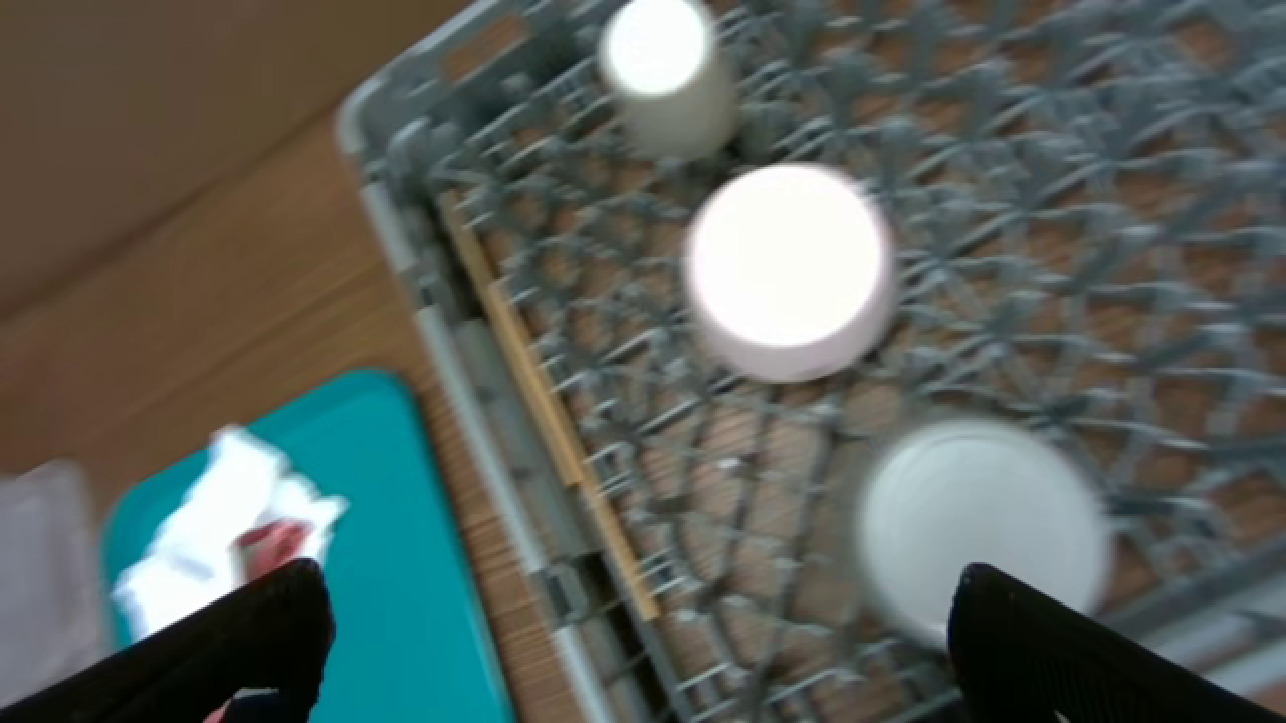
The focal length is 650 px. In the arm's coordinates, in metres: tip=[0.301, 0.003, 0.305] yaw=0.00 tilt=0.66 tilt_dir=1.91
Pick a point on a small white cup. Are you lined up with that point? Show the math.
Small white cup: at (664, 67)
Spot straight below the gripper: (772, 513)
Error right in the picture ≈ -0.040 m
Error up in the picture ≈ 0.228 m
Picture right, in the arm's axes = (cos(yaw), sin(yaw)) = (cos(0.00), sin(0.00)) = (1.000, 0.000)
Picture up, in the arm's axes = (-sin(yaw), cos(yaw)) = (0.000, 1.000)
Move = error right · picture right + error up · picture up = -0.040 · (1.000, 0.000) + 0.228 · (0.000, 1.000) = (-0.040, 0.228) m
New position = tip + move = (0.301, 0.003) + (-0.040, 0.228) = (0.261, 0.231) m
Distance to move = √((-0.040)² + 0.228²) = 0.231 m
Lined up (within 0.02 m)? 0.231 ≥ 0.02, so no
